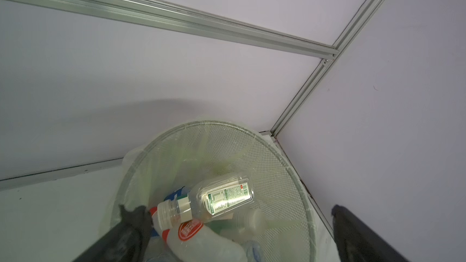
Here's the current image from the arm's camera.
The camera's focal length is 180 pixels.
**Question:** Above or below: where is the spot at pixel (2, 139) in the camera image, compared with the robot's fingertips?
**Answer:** Above

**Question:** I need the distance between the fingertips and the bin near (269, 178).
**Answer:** About 26 centimetres

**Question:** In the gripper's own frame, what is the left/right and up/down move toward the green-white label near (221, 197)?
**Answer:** Left by 4 centimetres, down by 17 centimetres

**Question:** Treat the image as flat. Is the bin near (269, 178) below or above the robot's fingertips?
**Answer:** Above

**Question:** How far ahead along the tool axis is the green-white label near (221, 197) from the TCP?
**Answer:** About 15 centimetres

